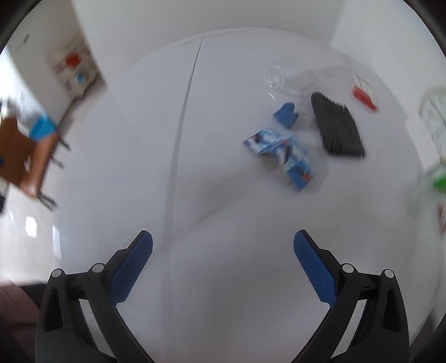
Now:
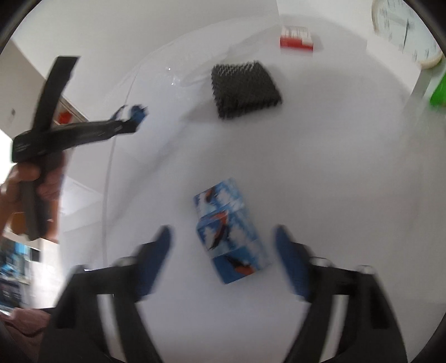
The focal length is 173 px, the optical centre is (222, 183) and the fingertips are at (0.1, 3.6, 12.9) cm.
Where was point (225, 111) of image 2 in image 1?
[332, 149]
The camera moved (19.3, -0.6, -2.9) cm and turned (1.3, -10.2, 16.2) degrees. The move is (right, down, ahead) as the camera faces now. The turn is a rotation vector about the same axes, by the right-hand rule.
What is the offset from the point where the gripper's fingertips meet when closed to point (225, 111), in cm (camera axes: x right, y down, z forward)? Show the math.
In image 1: (332, 149)
Lens distortion: too large to triangulate
Depth by eye ≈ 22.9 cm
Right of the camera ≈ 0.4 cm
Down from the camera ≈ -10.1 cm
From the fingertips = (right, down, depth) − fingertips = (0.4, -10.1, 22.9) − (0.1, 3.6, 12.9) = (0.3, -13.7, 10.0) cm
Between the fingers? no
